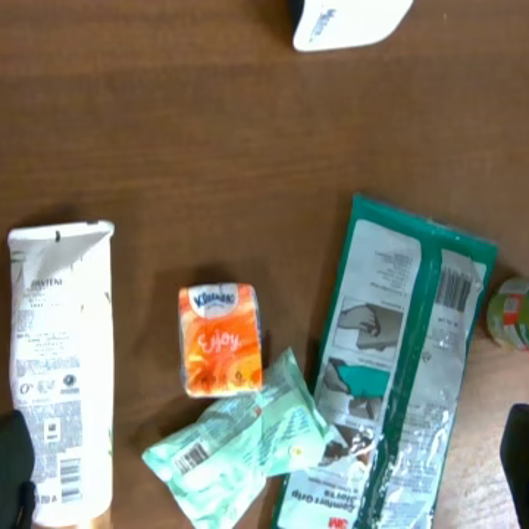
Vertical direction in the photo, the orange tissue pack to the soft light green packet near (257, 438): down.
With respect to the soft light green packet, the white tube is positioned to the left in the frame.
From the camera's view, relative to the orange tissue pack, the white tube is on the left.
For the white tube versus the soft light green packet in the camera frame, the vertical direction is up.
